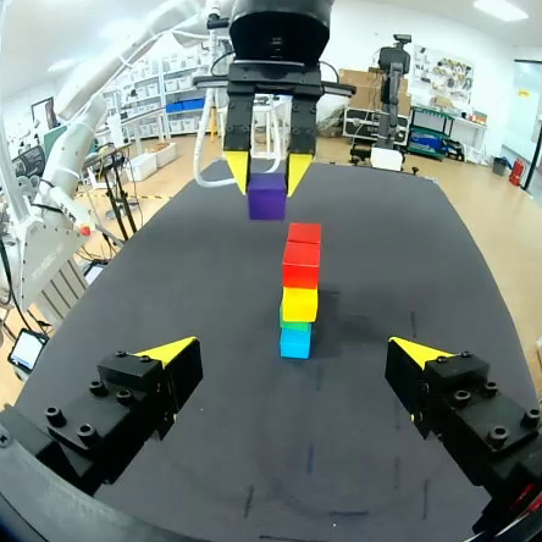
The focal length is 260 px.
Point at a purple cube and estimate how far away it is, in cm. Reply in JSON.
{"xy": [266, 192], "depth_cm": 19.7}
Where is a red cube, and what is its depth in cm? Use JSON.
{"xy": [302, 256], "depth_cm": 22.1}
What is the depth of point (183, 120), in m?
3.74
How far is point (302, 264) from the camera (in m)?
0.21
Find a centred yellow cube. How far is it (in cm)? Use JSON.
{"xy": [299, 302], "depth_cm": 22.6}
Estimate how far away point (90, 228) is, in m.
0.48
